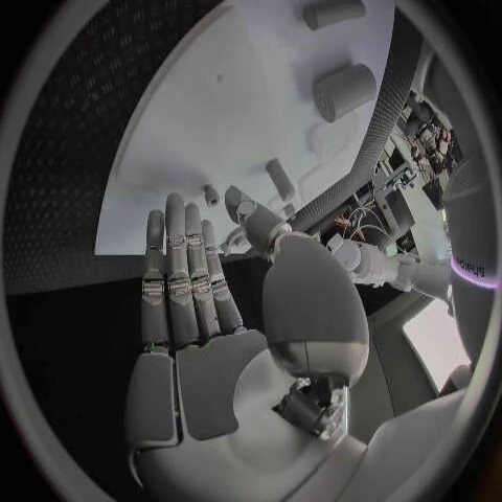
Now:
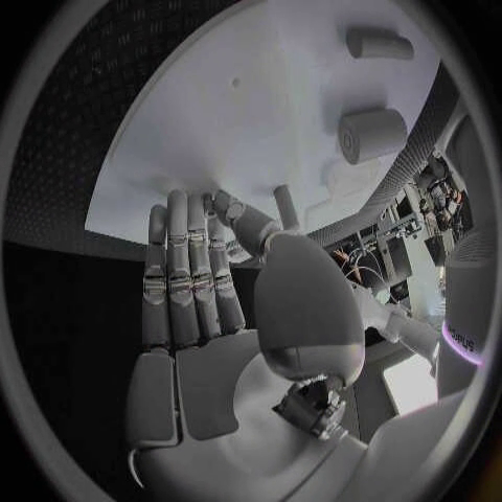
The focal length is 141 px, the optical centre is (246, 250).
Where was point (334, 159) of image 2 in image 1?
[315, 124]
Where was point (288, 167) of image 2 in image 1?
[275, 143]
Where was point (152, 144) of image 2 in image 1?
[149, 153]
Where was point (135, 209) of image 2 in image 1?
[140, 222]
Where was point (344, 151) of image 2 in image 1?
[322, 113]
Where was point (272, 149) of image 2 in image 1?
[257, 129]
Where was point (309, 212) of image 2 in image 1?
[302, 182]
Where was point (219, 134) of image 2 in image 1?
[208, 128]
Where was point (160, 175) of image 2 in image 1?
[160, 180]
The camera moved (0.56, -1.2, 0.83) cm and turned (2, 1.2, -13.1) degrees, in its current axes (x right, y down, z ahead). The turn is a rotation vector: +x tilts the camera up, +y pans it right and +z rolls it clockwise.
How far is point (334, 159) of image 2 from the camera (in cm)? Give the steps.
Match in image 1: (315, 124)
Lens distortion: too large to triangulate
Estimated depth ≈ 12.5 cm
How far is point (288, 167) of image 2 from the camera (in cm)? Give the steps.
Match in image 1: (275, 143)
Lens distortion: too large to triangulate
Estimated depth ≈ 12.9 cm
